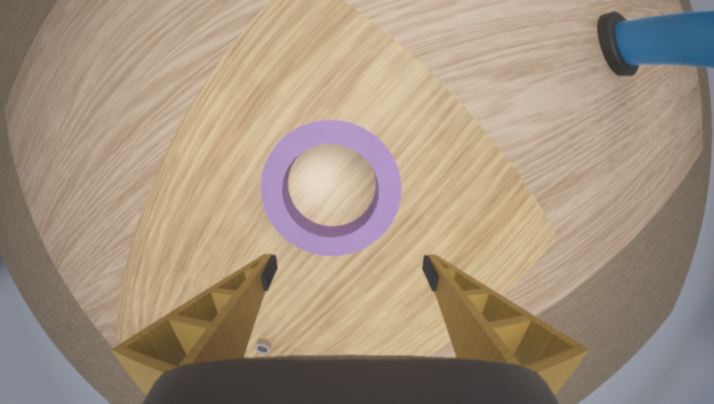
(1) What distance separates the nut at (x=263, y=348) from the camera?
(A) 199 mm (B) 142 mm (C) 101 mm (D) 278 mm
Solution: D
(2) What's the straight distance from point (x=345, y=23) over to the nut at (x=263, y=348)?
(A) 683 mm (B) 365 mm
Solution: B
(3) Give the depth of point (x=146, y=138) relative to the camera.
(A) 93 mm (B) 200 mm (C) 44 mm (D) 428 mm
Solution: B
